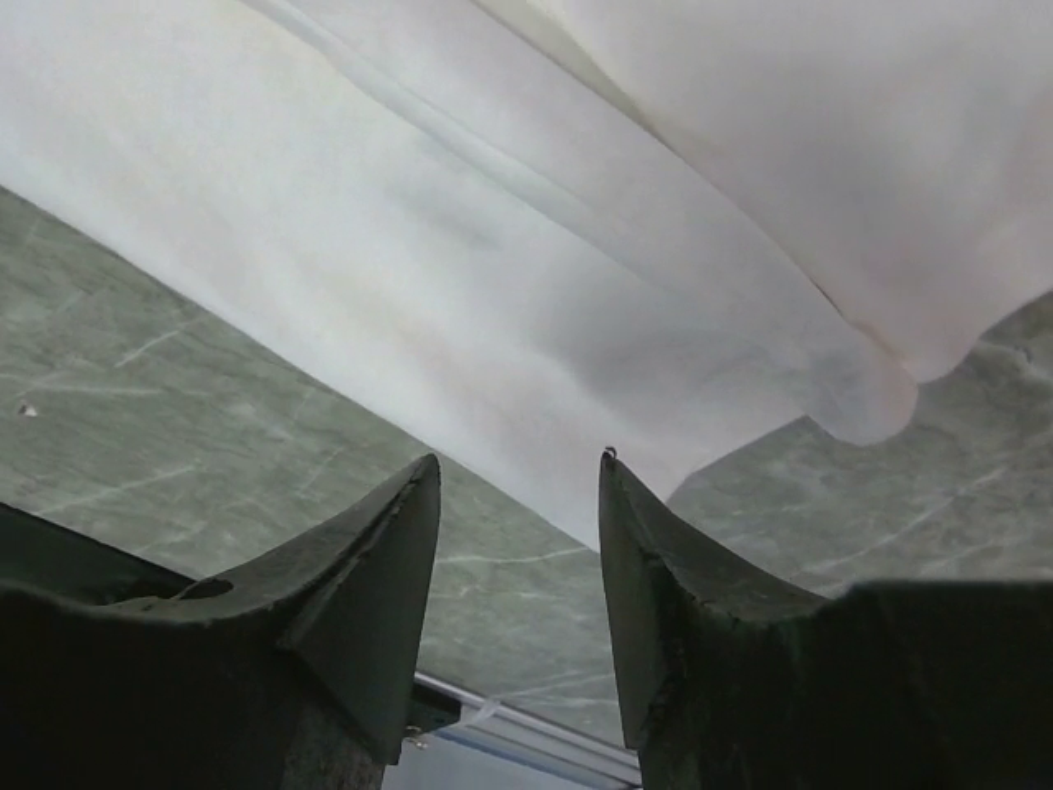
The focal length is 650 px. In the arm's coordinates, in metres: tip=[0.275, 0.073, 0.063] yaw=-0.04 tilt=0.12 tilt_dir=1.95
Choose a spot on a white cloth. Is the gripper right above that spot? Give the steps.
White cloth: pixel (553, 231)
Where the gripper would land: (531, 331)
Gap right in the image ≈ 0.007 m
Gap up in the image ≈ 0.032 m
Image right, in the arm's axes = (cos(yaw), sin(yaw)) = (cos(-0.04), sin(-0.04)) = (0.999, -0.040)
Image up, in the arm's axes = (-sin(yaw), cos(yaw)) = (0.040, 0.999)
Move = gap right · image right + gap up · image up = 0.007 · (0.999, -0.040) + 0.032 · (0.040, 0.999) = (0.008, 0.032) m
Target = tip + move = (0.275, 0.073) + (0.008, 0.032) = (0.283, 0.105) m
Distance to move = √(0.008² + 0.032²) = 0.033 m
Lined up (within 0.02 m)? 0.033 ≥ 0.02, so no
